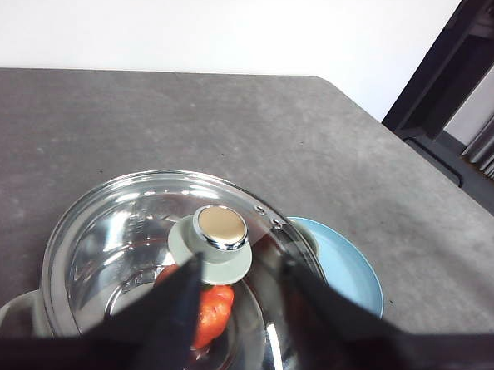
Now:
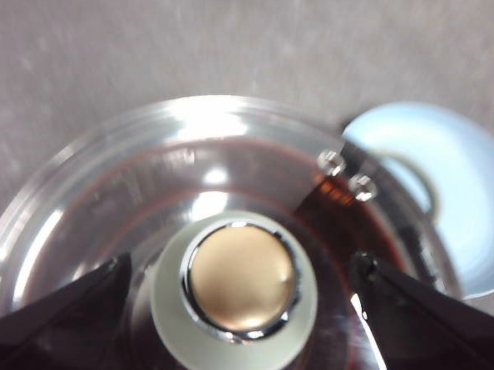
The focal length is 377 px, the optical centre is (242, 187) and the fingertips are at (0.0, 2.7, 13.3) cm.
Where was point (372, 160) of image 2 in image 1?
[282, 214]
